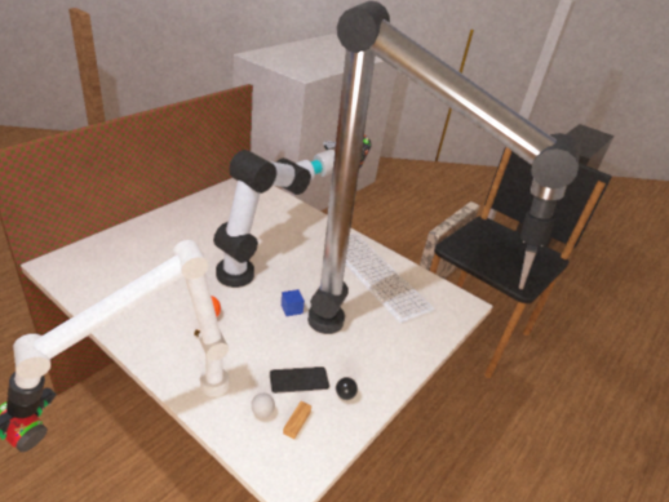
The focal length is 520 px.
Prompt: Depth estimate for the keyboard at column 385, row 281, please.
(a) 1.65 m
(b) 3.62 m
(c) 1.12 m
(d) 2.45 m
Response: (a) 1.65 m

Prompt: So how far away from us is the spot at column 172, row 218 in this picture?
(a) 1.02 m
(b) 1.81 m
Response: (b) 1.81 m

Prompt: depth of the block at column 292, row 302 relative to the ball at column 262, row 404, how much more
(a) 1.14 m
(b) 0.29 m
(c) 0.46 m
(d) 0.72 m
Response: (b) 0.29 m

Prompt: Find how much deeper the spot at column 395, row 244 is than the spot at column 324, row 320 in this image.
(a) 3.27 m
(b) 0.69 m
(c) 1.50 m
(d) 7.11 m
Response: (c) 1.50 m

